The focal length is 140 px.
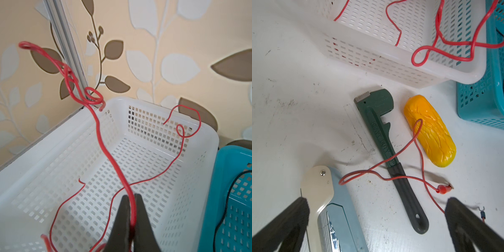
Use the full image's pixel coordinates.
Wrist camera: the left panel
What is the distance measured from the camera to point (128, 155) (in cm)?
37.0

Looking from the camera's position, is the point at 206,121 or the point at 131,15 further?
the point at 206,121

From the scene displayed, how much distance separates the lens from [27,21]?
14.79 inches

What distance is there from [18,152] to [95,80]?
339mm

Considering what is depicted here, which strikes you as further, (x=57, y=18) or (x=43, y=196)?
(x=57, y=18)

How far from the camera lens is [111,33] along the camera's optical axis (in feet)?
1.126

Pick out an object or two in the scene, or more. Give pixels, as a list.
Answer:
- thick red cable (99, 130)

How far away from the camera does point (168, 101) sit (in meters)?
0.352

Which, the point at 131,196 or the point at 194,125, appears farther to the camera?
the point at 194,125

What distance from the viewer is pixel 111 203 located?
299 millimetres

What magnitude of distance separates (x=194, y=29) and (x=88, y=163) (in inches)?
13.05

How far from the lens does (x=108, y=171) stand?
0.349 meters

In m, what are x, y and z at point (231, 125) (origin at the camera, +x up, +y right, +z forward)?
(0.002, 0.221, 0.287)

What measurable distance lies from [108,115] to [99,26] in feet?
0.697

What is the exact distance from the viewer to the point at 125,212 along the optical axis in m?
0.076

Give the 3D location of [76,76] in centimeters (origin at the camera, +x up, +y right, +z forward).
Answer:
(17.0, -17.9, 51.9)

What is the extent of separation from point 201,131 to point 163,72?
0.479 ft

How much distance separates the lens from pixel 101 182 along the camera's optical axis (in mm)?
333
